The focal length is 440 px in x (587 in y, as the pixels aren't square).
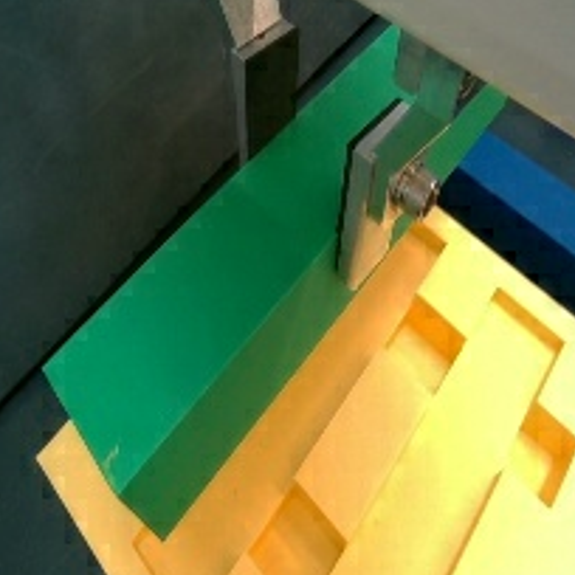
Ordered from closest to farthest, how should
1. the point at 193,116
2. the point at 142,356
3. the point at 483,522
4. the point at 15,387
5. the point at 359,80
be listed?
1. the point at 142,356
2. the point at 359,80
3. the point at 483,522
4. the point at 15,387
5. the point at 193,116

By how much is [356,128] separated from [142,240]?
0.21m

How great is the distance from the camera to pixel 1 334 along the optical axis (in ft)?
0.89

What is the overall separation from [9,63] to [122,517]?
8.40 inches

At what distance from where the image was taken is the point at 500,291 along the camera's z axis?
24.7 centimetres

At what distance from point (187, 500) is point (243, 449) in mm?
96

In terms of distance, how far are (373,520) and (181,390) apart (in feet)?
0.44

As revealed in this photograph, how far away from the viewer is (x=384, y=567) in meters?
0.20

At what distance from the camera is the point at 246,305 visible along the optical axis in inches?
4.69

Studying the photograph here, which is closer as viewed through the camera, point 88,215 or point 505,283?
point 505,283

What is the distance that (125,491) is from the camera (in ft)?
0.33

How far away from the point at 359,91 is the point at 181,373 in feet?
0.32

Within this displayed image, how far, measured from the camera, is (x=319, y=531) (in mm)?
220

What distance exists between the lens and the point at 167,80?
318 millimetres

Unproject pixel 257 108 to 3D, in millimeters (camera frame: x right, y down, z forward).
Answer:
(-9, -42, 137)

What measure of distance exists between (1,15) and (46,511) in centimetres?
22.2

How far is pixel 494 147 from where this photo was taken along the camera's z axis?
0.31 metres

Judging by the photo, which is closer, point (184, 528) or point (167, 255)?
point (167, 255)

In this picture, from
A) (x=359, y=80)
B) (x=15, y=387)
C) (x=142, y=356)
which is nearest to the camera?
(x=142, y=356)

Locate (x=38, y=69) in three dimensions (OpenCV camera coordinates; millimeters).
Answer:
(-156, -102, 273)

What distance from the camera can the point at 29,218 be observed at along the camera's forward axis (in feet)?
0.90

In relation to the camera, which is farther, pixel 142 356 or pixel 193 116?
pixel 193 116

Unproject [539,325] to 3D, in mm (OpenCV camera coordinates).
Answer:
(137, 16, 240)
